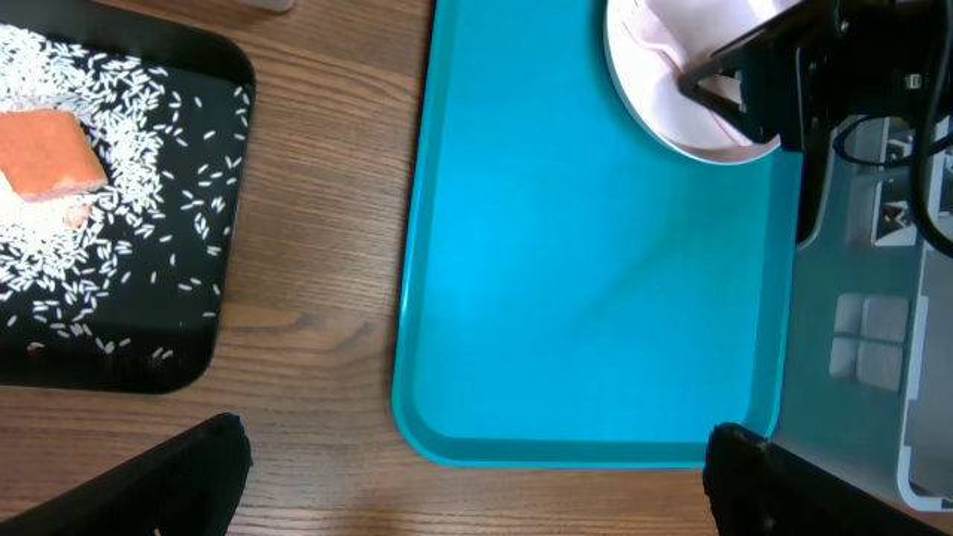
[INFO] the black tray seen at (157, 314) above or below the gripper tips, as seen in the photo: above
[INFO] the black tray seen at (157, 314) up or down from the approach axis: down
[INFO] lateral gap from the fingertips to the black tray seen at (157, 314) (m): 0.182 to the left
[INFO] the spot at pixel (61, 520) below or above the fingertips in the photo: below
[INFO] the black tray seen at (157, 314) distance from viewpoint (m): 0.272
